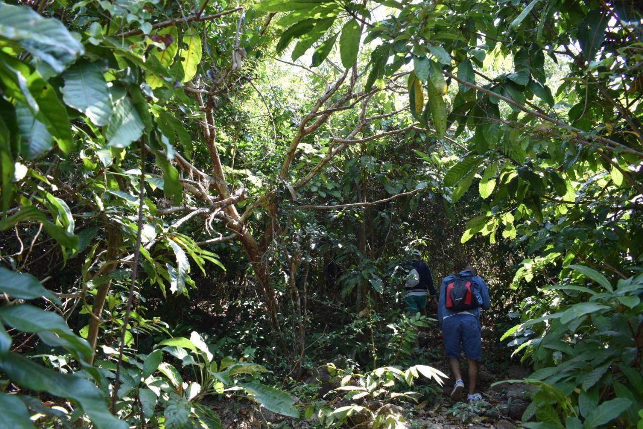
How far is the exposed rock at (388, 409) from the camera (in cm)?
393.4
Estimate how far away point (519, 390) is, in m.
5.70
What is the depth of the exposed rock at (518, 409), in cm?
517.6
